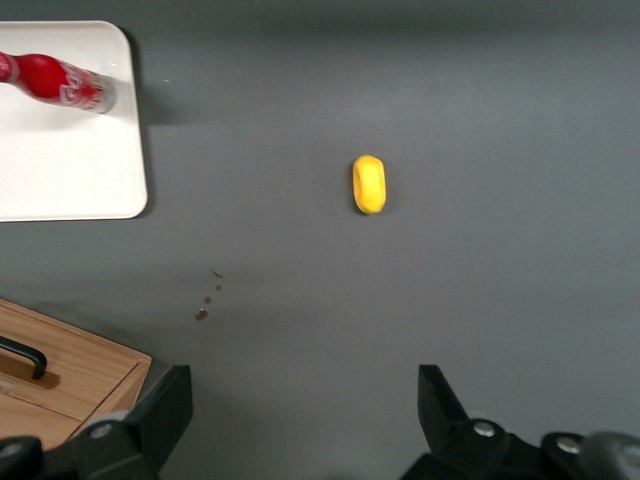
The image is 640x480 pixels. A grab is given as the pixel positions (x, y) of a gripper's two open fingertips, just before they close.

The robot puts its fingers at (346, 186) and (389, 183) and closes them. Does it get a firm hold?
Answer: Yes

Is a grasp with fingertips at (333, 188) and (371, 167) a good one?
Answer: No

